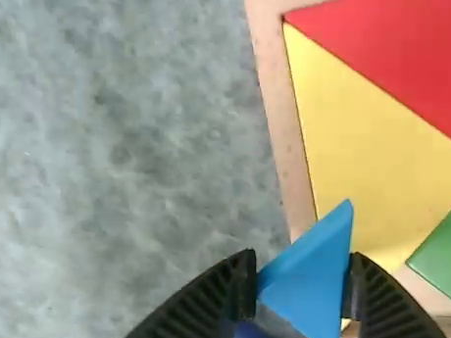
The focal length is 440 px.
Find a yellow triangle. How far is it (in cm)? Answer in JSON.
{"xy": [375, 154], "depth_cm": 13.9}
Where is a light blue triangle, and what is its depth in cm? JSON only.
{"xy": [301, 284], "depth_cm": 11.8}
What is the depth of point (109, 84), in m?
0.19
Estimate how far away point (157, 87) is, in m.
0.18
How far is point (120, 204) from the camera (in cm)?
20.1
